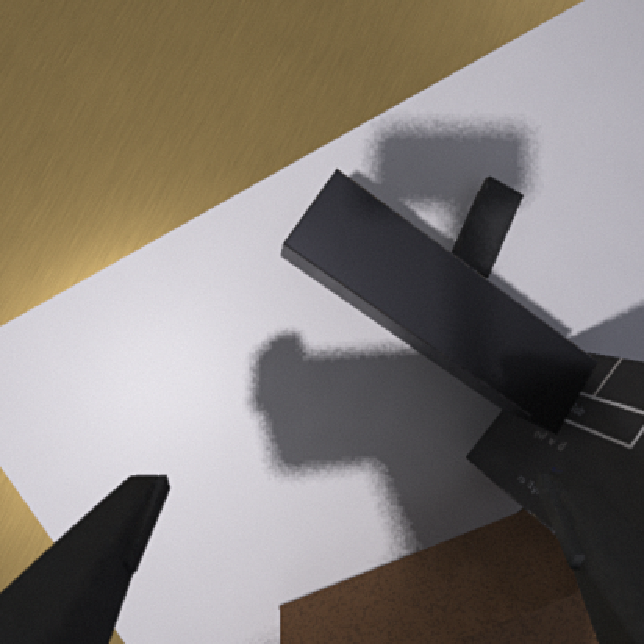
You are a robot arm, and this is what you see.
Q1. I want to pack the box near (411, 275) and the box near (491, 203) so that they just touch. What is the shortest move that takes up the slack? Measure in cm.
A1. 1

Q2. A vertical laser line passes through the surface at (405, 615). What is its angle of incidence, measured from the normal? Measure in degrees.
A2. 90

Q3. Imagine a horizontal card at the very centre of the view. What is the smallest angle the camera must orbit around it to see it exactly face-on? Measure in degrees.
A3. 7

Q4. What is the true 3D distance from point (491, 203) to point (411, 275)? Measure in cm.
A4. 8

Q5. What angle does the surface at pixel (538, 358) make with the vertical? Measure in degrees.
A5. 90

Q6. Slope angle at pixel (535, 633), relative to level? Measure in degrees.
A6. 0

